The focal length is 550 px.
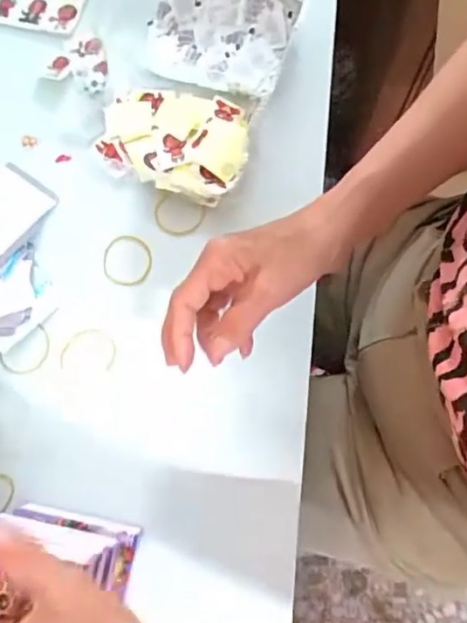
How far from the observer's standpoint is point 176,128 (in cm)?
47.2

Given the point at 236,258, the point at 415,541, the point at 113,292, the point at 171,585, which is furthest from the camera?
the point at 415,541

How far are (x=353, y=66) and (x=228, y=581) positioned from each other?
55.3 cm

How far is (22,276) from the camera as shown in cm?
45.1

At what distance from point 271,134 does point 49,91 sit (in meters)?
0.211

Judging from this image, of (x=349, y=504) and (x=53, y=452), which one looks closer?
(x=53, y=452)

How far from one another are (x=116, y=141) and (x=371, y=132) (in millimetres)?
372

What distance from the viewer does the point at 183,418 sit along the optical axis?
0.430 meters

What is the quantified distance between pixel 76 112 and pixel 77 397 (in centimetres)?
25.4

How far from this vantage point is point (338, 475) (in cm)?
52.0

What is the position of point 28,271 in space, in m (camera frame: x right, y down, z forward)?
(-0.170, -0.034, 0.456)

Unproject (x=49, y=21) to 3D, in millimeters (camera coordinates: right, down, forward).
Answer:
(-181, -286, 521)

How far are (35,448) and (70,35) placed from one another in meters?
0.383

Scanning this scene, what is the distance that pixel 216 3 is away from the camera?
49.5 cm

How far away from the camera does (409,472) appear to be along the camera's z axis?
1.488 ft

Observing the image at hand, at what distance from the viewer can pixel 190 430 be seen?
0.427m

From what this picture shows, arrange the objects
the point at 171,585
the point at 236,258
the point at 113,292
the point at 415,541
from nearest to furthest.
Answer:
the point at 236,258 → the point at 171,585 → the point at 113,292 → the point at 415,541

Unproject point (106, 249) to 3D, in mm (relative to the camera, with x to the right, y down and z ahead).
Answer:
(-108, -53, 465)

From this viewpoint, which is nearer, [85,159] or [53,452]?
[53,452]

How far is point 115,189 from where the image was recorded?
0.474 meters

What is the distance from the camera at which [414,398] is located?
0.431 m

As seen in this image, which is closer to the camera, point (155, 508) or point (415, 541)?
point (155, 508)

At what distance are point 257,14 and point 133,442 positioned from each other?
39.3cm
